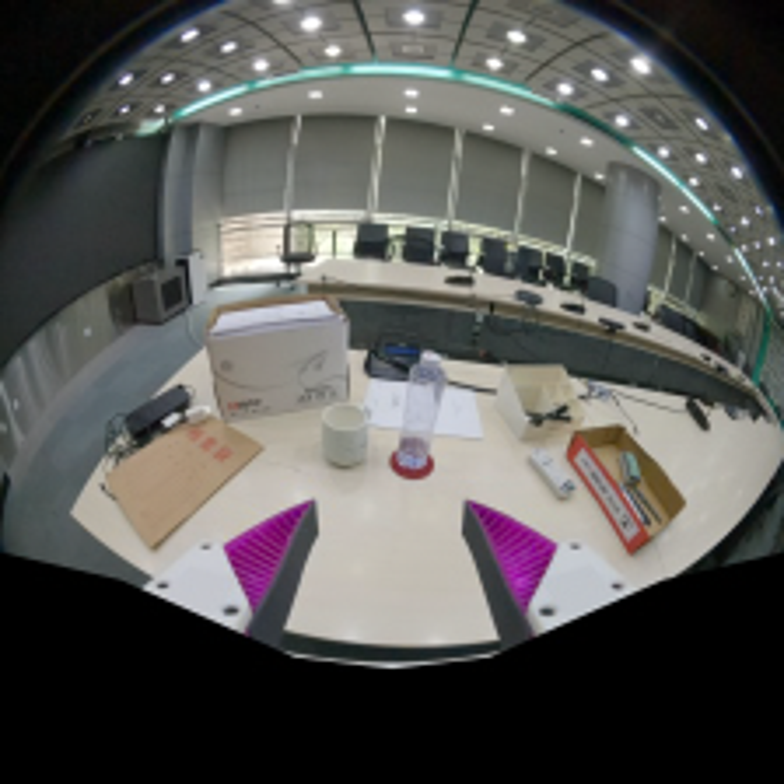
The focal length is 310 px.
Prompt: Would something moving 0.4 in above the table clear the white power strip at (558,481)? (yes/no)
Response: No

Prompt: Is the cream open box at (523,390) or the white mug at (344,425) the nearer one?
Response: Going with the white mug.

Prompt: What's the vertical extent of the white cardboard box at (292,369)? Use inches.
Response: It stands 8.0 in high.

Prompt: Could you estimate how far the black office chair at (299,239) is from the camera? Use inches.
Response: Maybe 176.7 in.

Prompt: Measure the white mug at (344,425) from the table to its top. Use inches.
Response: I'd say 4.0 in.

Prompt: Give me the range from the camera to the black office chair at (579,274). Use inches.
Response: Its depth is about 206.8 in.

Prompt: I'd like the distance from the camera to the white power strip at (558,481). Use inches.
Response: Around 22.2 in.

